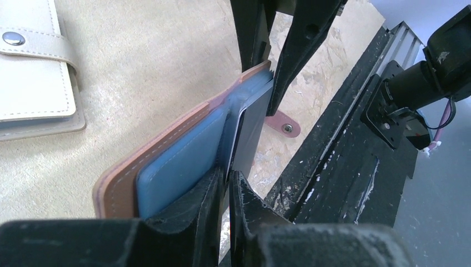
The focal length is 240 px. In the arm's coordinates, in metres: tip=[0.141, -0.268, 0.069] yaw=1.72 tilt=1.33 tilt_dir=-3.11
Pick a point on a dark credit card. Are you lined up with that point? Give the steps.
Dark credit card: pixel (251, 130)
Going straight down, the gripper lands at: (226, 174)
Offset right in the picture: about 0.011 m
Offset up in the picture: about 0.028 m
Picture right, in the arm's axes = (cos(yaw), sin(yaw)) = (cos(1.72), sin(1.72)) = (-0.149, 0.989)
Picture up, in the arm's axes = (-sin(yaw), cos(yaw)) = (-0.989, -0.149)
Move = offset right * picture right + offset up * picture up = 0.011 * (-0.149, 0.989) + 0.028 * (-0.989, -0.149) = (-0.029, 0.007) m
Target = tip + move = (0.141, -0.268) + (-0.029, 0.007) = (0.112, -0.261) m
Distance to move = sqrt((-0.029)^2 + 0.007^2) = 0.030 m
Lined up (within 0.02 m)? 0.030 >= 0.02, so no
